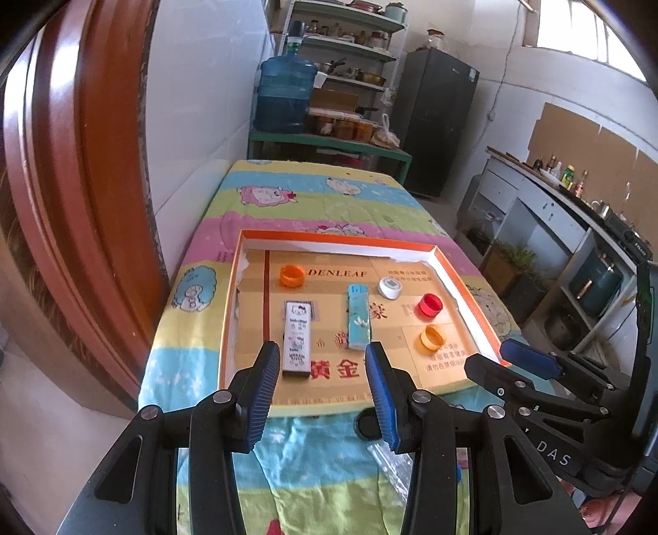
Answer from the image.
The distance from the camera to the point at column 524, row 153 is 1.342 metres.
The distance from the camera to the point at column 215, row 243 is 0.338 metres.
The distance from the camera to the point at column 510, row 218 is 1.172 metres.
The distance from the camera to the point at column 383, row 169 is 2.291 metres.
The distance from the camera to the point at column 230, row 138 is 0.593 metres.
